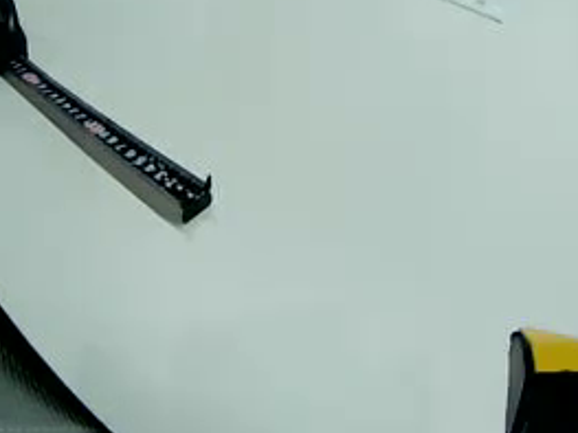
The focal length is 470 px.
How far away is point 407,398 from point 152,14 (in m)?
0.420

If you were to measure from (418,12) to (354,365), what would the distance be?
42.9cm

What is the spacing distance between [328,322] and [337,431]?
0.061m

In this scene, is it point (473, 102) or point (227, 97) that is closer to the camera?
point (227, 97)

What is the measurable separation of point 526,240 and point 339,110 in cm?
17.4

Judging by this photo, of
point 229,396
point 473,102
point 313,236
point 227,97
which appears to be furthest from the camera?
point 473,102

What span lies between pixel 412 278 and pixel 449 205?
2.69 inches

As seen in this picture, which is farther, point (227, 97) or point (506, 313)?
point (227, 97)

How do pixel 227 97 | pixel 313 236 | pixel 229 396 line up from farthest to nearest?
1. pixel 227 97
2. pixel 313 236
3. pixel 229 396

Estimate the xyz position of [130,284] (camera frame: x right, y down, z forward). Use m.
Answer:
(-0.085, 0.040, 0.243)

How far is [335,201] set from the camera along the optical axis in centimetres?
29.8

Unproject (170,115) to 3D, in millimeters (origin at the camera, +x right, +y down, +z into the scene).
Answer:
(-89, -74, 334)

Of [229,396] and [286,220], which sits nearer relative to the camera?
[229,396]

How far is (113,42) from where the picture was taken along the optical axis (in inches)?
15.38

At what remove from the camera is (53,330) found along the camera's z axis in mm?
218

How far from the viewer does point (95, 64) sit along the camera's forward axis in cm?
36.7

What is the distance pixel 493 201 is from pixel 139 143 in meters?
0.249

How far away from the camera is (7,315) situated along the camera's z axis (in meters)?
0.218

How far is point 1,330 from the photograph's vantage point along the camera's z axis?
22.1cm

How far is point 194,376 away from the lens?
0.217 meters

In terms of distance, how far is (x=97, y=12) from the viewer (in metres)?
0.427

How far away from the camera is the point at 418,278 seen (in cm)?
26.7

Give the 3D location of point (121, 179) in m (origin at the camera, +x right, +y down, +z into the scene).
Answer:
(-0.107, -0.022, 0.285)
